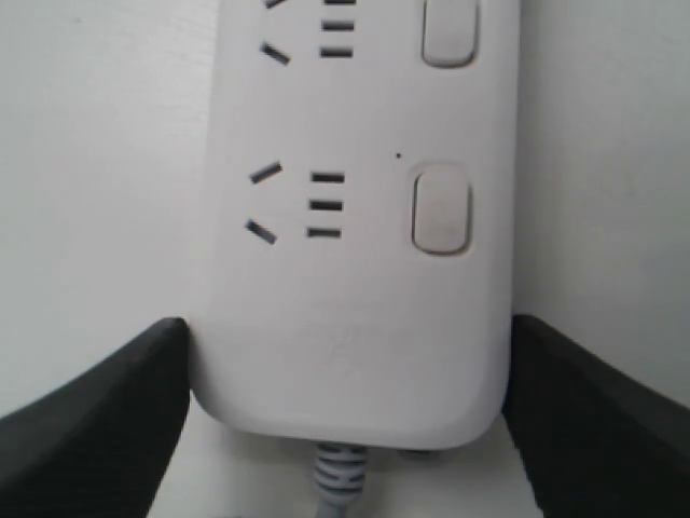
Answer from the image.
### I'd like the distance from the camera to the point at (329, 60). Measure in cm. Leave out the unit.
12.2

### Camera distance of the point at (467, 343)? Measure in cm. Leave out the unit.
10.8

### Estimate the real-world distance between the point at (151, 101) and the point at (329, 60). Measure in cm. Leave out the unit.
6.0

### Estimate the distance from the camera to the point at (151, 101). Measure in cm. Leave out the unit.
15.2

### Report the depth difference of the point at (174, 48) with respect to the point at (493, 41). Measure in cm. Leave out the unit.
3.4

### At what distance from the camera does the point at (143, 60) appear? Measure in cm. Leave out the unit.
15.4

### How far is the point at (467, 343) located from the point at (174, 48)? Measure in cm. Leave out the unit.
11.5

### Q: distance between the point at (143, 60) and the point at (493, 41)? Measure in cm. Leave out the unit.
9.7

